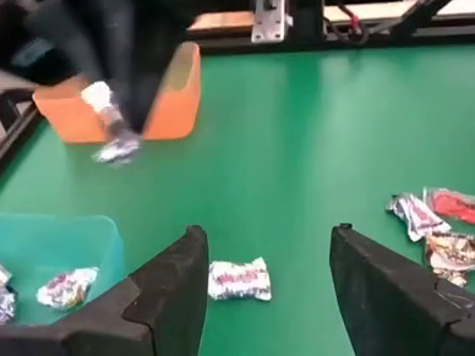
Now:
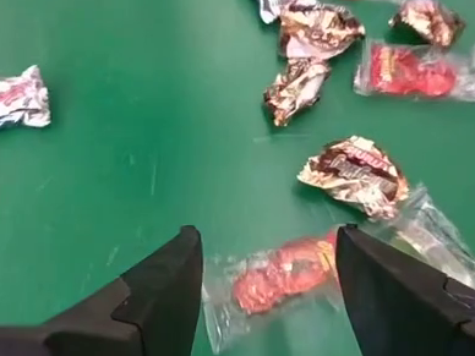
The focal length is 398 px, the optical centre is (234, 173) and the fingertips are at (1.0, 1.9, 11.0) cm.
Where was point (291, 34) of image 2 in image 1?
[434, 250]
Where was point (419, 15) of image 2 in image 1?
out of view
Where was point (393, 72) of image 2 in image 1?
out of view
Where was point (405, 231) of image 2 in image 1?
out of view
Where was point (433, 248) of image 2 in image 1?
out of view
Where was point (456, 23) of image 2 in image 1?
out of view
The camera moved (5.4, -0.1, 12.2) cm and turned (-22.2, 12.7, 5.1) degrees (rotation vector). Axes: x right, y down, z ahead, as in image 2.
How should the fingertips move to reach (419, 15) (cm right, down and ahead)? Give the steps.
In image 1: out of view, so can't triangulate
Estimated depth ≈ 21.8 cm
Right of the camera ≈ 10.2 cm
Down from the camera ≈ -8.8 cm
From the fingertips = (right, down, depth) − fingertips = (10.2, -8.8, 21.8) − (1.0, 1.9, 11.0) = (9.2, -10.7, 10.8) cm
Between the fingers? no
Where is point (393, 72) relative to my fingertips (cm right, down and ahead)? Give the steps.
In image 1: out of view, so can't triangulate
Estimated depth ≈ 21.0 cm
Right of the camera = (x − centre x) × depth ÷ focal length = (393 − 234) × 21.0 ÷ 398 = 8.4 cm
Down from the camera = (y − centre y) × depth ÷ focal length = (72 − 173) × 21.0 ÷ 398 = -5.3 cm
From the fingertips = (right, down, depth) − fingertips = (8.4, -5.3, 21.0) − (1.0, 1.9, 11.0) = (7.4, -7.2, 10.0) cm
Between the fingers? no
